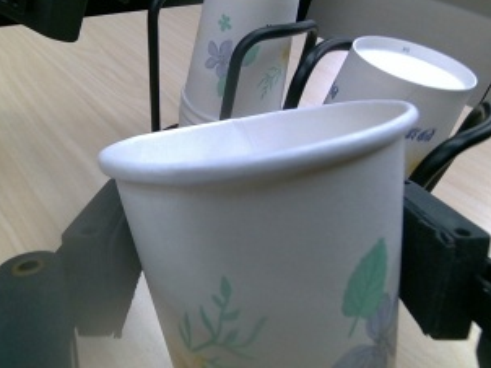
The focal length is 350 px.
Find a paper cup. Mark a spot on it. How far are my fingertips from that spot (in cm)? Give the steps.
Where the fingertips would meet: pixel (253, 192), depth ≈ 11.2 cm
Paper cup: pixel (392, 69), depth ≈ 14.1 cm
Forward = object depth - fingertip depth = 14.1 - 11.2 = 2.9 cm
Right of the fingertips ≈ 5.8 cm
Down from the fingertips ≈ -4.8 cm
Total distance = √(forward² + right² + down²) = √(2.9² + 5.8² + (-4.8)²) = 8.1 cm
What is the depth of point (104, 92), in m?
0.354
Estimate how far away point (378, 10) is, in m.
1.446
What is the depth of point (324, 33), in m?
1.659
